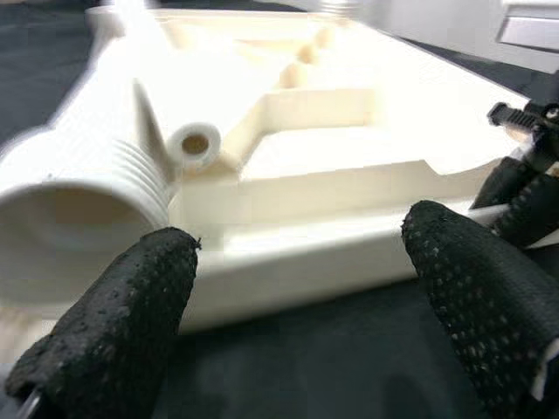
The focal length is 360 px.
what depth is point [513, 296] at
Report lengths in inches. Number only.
2.5

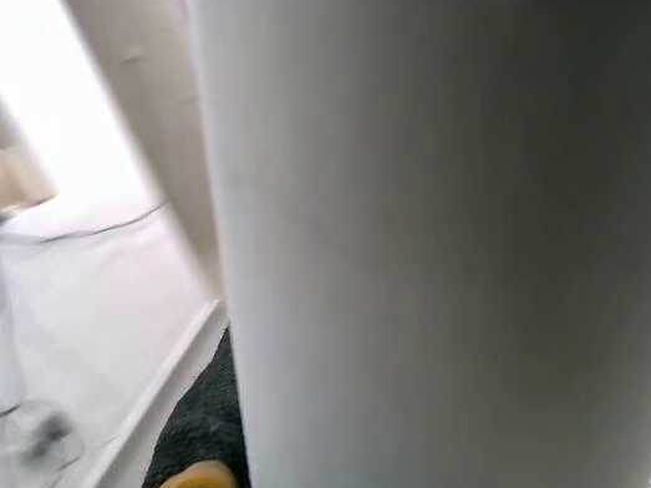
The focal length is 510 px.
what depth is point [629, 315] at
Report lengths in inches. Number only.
1.9

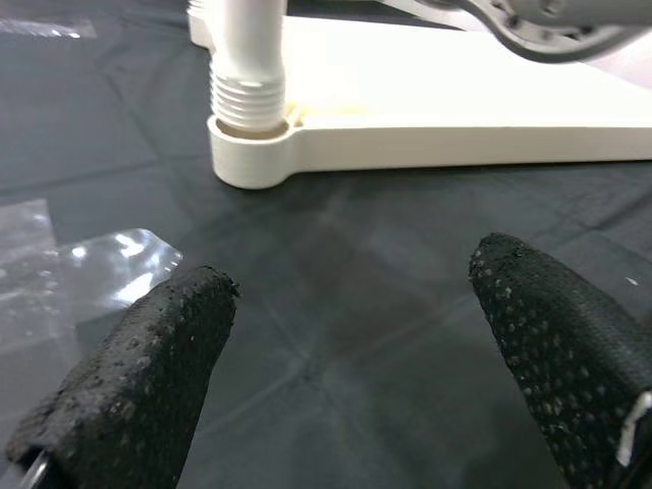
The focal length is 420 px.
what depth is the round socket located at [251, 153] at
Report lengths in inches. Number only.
10.0

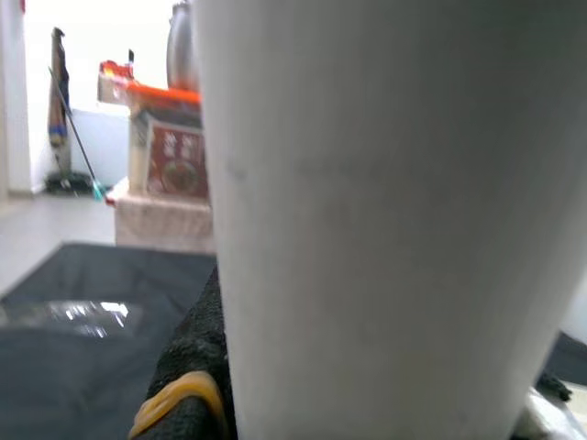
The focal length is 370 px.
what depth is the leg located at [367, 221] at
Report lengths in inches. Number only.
1.9

